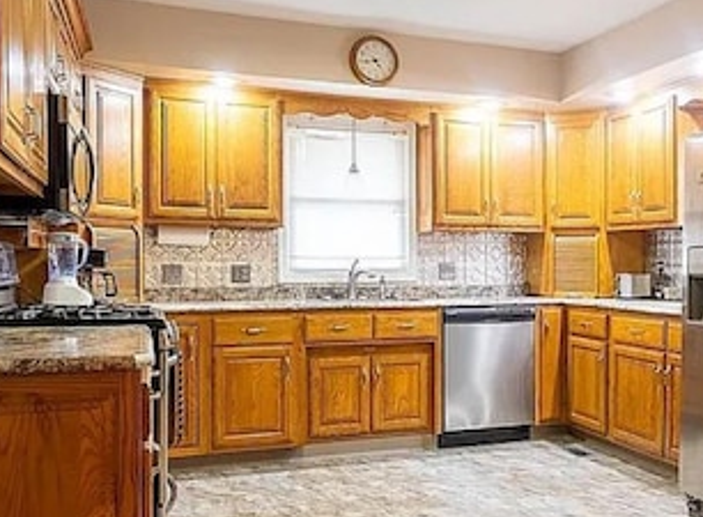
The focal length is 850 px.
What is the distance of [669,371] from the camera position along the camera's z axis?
4322 mm

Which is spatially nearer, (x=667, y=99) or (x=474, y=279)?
(x=667, y=99)

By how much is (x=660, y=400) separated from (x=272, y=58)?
2949 mm

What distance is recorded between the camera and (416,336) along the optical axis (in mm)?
5218

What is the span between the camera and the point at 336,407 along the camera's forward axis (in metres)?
5.11

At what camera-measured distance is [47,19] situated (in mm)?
3303

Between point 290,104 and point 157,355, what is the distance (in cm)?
267

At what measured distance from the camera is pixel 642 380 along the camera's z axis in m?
4.58

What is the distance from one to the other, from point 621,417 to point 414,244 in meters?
1.90

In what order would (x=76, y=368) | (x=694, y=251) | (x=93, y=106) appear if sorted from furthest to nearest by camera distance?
(x=93, y=106) → (x=694, y=251) → (x=76, y=368)

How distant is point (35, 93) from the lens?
3008 mm

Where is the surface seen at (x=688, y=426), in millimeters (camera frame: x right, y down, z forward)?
(1495, 747, 3590)

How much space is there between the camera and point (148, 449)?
258 centimetres

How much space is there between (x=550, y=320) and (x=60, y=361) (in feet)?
12.5

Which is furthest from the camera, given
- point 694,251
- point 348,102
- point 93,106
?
point 348,102

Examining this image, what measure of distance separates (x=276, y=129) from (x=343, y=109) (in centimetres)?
51

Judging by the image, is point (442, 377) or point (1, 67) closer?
point (1, 67)

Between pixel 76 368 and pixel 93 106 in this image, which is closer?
pixel 76 368

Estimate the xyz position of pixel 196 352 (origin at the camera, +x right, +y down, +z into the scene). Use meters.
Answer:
(-0.84, 0.53, 4.88)

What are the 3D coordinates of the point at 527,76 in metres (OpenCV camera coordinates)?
(1.18, -1.21, 5.60)

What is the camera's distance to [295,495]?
14.3ft

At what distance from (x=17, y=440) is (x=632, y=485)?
3220 millimetres

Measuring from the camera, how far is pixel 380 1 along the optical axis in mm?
4674
